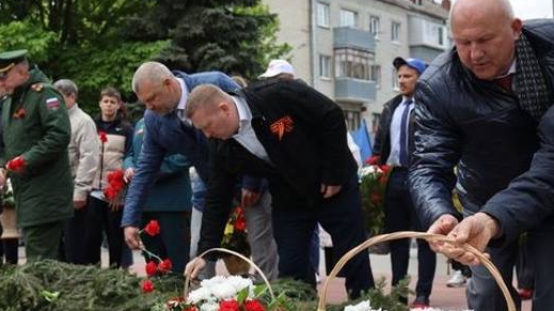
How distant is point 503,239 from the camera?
11.1ft

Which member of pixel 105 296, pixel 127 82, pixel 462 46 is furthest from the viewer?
pixel 127 82

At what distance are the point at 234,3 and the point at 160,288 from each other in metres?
18.5

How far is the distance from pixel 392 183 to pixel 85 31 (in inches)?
763

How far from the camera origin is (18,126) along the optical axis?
266 inches

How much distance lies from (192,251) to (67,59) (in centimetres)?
1812

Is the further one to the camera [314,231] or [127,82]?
[127,82]

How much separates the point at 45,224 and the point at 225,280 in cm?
360

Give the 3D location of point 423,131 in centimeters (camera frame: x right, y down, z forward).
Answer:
(56, -9, 392)

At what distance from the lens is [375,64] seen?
47405mm

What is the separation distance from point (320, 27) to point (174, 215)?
37259 millimetres

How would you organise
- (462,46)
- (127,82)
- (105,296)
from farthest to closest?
(127,82) > (105,296) > (462,46)

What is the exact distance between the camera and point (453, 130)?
385 centimetres

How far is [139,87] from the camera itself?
18.9 feet

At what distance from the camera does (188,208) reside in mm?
7136

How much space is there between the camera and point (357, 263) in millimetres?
5838

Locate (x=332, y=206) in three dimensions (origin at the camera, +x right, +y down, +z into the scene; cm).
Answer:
(30, 28, 549)

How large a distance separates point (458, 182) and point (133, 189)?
114 inches

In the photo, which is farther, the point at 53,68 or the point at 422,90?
the point at 53,68

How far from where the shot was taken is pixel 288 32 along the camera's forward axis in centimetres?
4341

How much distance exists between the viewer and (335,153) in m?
5.40

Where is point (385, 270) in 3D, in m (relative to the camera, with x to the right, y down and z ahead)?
(1.15, 1.22, 10.69)

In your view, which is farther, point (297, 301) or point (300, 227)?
point (300, 227)
